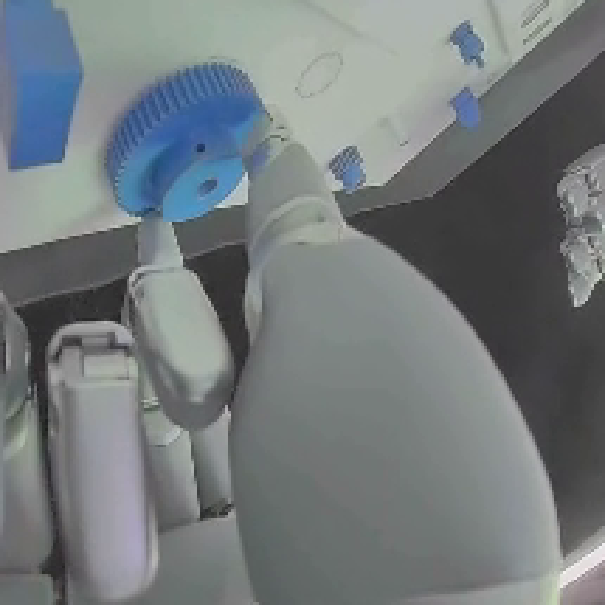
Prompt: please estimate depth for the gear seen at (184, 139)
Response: 11.0 cm.

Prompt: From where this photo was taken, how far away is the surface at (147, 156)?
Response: 10.7 cm.

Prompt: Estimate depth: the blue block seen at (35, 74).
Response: 4.7 cm.

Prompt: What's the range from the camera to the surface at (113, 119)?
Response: 10.1 cm.

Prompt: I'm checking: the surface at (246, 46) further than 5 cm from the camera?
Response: Yep.

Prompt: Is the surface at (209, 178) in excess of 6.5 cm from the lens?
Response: Yep.

